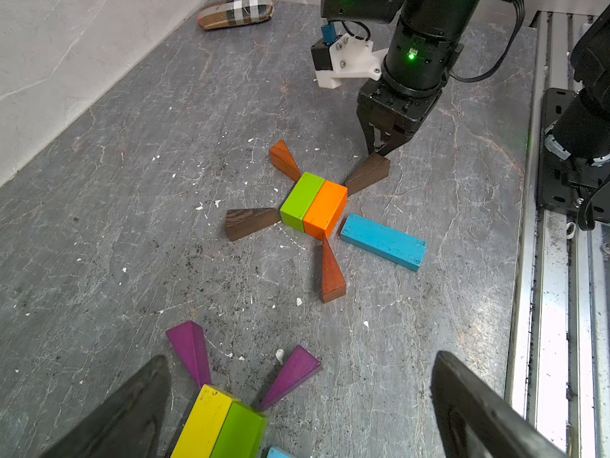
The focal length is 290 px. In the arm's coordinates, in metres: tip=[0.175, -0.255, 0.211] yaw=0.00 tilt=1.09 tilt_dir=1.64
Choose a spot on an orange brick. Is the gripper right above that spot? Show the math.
Orange brick: pixel (328, 205)
Spot straight below the gripper: (330, 405)
Offset right in the image ≈ 0.011 m
Offset up in the image ≈ 0.179 m
Image right, in the arm's axes = (cos(yaw), sin(yaw)) = (cos(0.00), sin(0.00)) = (1.000, 0.000)
Image up, in the arm's axes = (-sin(yaw), cos(yaw)) = (0.000, 1.000)
Move = offset right × image right + offset up × image up = 0.011 × (1.000, 0.000) + 0.179 × (0.000, 1.000) = (0.011, 0.179) m
New position = tip + move = (0.175, -0.255) + (0.011, 0.179) = (0.186, -0.076) m
Length of the move = √(0.011² + 0.179²) = 0.179 m
Lined up (within 0.02 m)? 0.179 ≥ 0.02, so no
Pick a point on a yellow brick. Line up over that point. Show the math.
Yellow brick: pixel (204, 422)
Spot straight below the gripper: (330, 405)
Offset right in the image ≈ -0.101 m
Offset up in the image ≈ -0.012 m
Image right, in the arm's axes = (cos(yaw), sin(yaw)) = (cos(0.00), sin(0.00)) = (1.000, 0.000)
Image up, in the arm's axes = (-sin(yaw), cos(yaw)) = (0.000, 1.000)
Move = offset right × image right + offset up × image up = -0.101 × (1.000, 0.000) + (-0.012) × (0.000, 1.000) = (-0.101, -0.012) m
New position = tip + move = (0.175, -0.255) + (-0.101, -0.012) = (0.074, -0.267) m
Length of the move = √((-0.101)² + (-0.012)²) = 0.102 m
Lined up already (within 0.02 m)? 0.102 ≥ 0.02, so no
